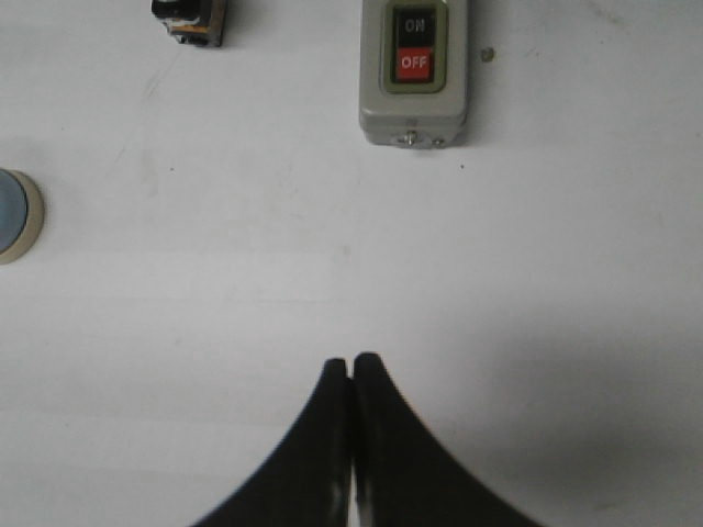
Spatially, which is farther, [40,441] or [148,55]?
[148,55]

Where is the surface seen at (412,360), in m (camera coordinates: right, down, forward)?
(0.038, 0.065, 0.319)

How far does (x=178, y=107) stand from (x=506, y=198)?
216 millimetres

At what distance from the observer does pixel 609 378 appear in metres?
0.308

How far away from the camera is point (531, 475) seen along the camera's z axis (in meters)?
0.305

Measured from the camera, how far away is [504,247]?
324 mm

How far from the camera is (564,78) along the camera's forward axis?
0.338m

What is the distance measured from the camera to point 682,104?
0.330 m

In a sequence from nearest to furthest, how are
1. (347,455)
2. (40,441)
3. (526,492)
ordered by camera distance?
(347,455) < (526,492) < (40,441)

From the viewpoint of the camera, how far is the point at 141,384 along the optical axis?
0.328 m

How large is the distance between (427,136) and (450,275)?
0.273 feet

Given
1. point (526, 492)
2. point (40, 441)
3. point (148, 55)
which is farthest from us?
point (148, 55)

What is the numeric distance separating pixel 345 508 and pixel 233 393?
27.5cm

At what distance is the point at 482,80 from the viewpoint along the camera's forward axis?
34.2 centimetres

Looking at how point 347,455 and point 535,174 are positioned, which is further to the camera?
point 535,174

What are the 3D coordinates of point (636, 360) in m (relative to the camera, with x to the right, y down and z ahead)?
(0.163, 0.062, 0.309)

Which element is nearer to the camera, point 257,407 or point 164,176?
point 257,407

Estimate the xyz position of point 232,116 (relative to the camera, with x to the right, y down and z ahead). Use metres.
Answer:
(-0.074, -0.086, 0.349)

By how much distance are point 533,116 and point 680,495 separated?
0.230 metres

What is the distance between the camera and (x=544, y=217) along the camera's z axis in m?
0.325

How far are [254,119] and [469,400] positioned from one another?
21.7 centimetres

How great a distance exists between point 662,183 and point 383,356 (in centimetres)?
19.4

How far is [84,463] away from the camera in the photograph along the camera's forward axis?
1.061ft
